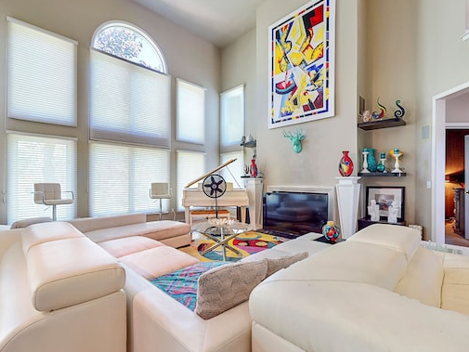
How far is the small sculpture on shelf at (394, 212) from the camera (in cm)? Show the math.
Opposite edges: (394, 200), (393, 223)
True span ≈ 36.1 cm
Apparent span = √((394 - 393)² + (223 - 200)²) = 23 px
Focal length ≈ 240 px
Distance = focal length · true span / apparent span = 240 · 36.1 / 23 = 376.7 cm
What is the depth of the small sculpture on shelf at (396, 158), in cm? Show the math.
Opposite edges: (396, 148), (398, 173)
True span ≈ 39.3 cm
Apparent span = √((398 - 396)² + (173 - 148)²) = 25 px
Distance = focal length · true span / apparent span = 240 · 39.3 / 25 = 377.3 cm
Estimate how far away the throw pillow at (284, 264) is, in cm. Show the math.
Opposite edges: (266, 274), (308, 253)
True span ≈ 24.2 cm
Apparent span = √((308 - 266)² + (274 - 253)²) = 47 px
Distance = focal length · true span / apparent span = 240 · 24.2 / 47 = 123.6 cm
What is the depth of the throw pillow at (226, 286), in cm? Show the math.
Opposite edges: (195, 301), (267, 265)
True span ≈ 33.1 cm
Apparent span = √((267 - 195)² + (301 - 265)²) = 80 px
Distance = focal length · true span / apparent span = 240 · 33.1 / 80 = 99.3 cm
